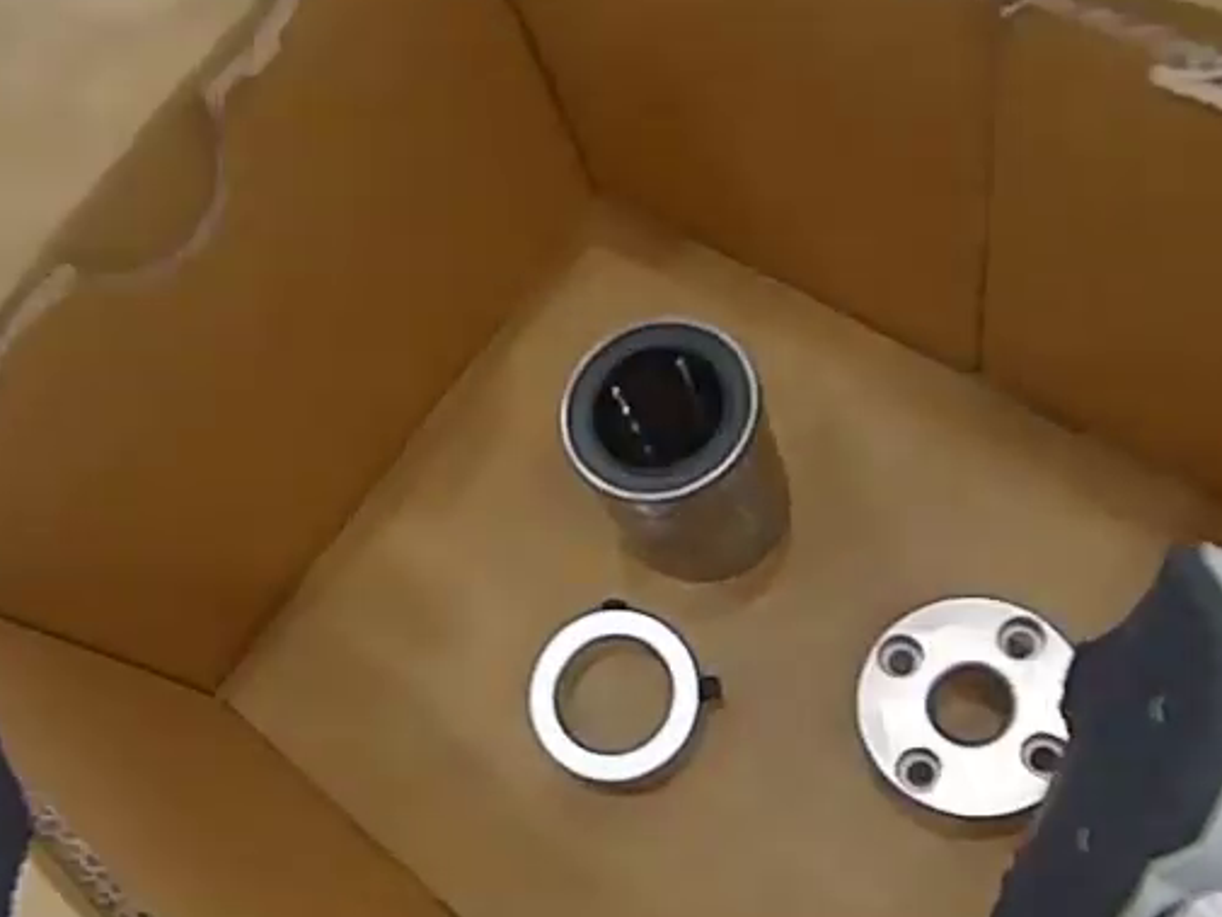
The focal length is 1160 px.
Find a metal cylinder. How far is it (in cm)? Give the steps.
Location: (661, 412)
Edge pixels: (583, 479), (770, 427)
Size in pixels = sqrt((770 - 583)**2 + (479 - 427)**2) = 194 px
Real size ~ 4.9 cm
Distance = focal length * real size / size in pixels = 1160 * 4.9 / 194 = 29.3 cm
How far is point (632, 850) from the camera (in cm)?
32.7
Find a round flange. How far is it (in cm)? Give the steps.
Location: (983, 768)
Edge pixels: (955, 815), (968, 595)
Size in pixels = sqrt((968 - 955)**2 + (815 - 595)**2) = 220 px
Real size ~ 5.6 cm
Distance = focal length * real size / size in pixels = 1160 * 5.6 / 220 = 29.5 cm
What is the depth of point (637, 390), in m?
0.31
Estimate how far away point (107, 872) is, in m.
0.21
